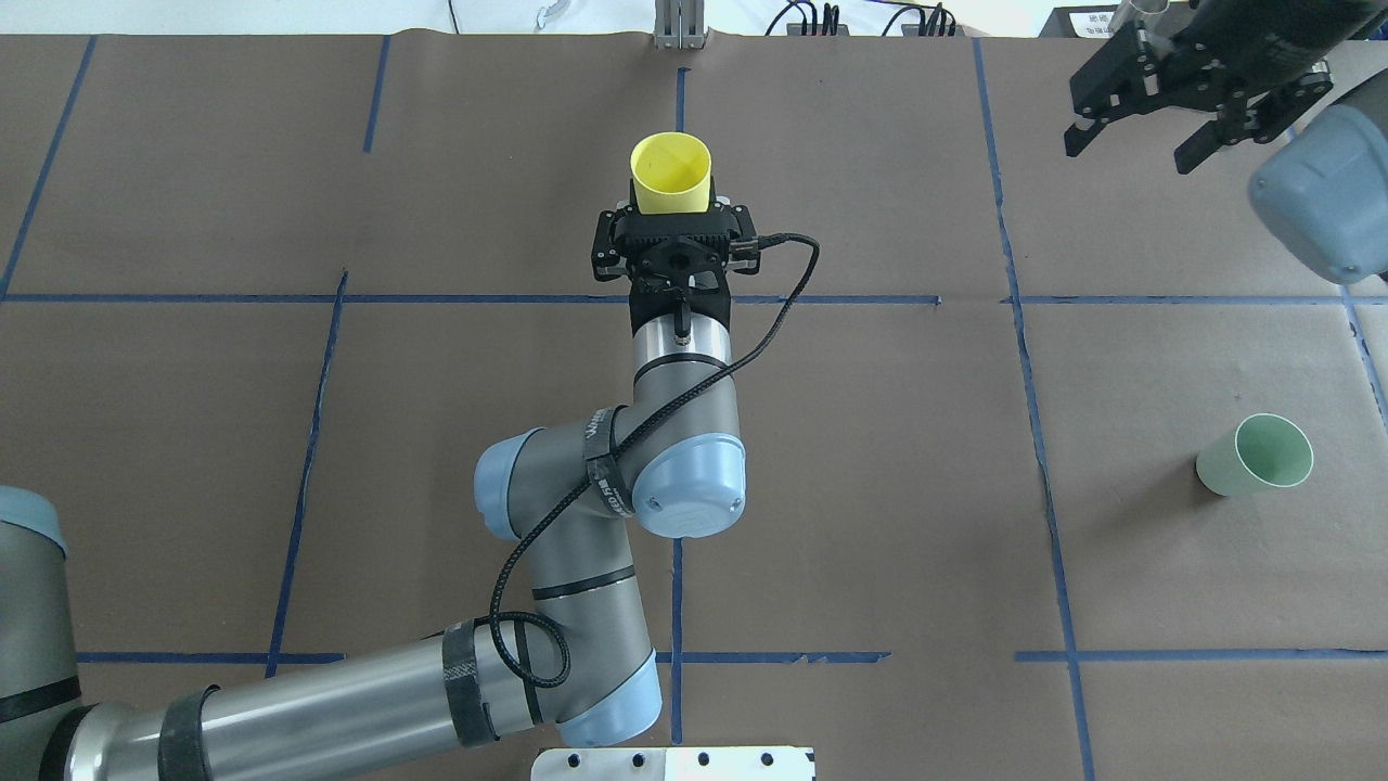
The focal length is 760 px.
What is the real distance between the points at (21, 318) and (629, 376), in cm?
71.0
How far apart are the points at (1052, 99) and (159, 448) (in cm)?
116.6
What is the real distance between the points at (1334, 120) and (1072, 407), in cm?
53.7
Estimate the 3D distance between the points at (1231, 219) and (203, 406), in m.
1.236
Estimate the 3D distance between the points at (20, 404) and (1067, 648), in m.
1.156
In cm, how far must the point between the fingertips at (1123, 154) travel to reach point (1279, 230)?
20.5
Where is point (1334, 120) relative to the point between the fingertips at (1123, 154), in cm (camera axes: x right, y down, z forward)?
-2.3, 5.1, -21.5
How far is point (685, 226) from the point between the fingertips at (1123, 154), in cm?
33.6
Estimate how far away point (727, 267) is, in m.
0.632
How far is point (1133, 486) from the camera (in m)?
0.822
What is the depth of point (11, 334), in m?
0.868
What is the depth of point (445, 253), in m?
0.918
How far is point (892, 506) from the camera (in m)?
0.814
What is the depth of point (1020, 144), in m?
0.980
